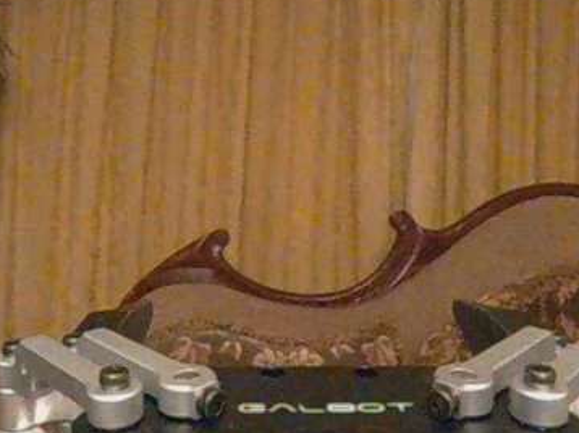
Q1. distance from camera to the spot at (138, 293), in metres?
A1. About 1.90 metres.

Q2. What distance is the spot at (249, 217) from the camera at, in metres?
A2. About 2.47 metres.

Q3. Looking at this photo, what's the depth of the spot at (107, 197), in metres?
A3. About 2.44 metres.

Q4. Measure how much further back the spot at (414, 102) is relative to the spot at (364, 290). (in metres)
A4. About 0.49 metres.

Q5. What's the distance from my viewpoint to the spot at (563, 170), in metres?
A5. About 2.56 metres.

Q6. how far away is the spot at (249, 217) from the spot at (563, 170)
(in metres)
A6. About 1.26 metres.

Q7. Give me the range from the camera to the spot at (358, 264). (in metres)
A7. About 2.51 metres.

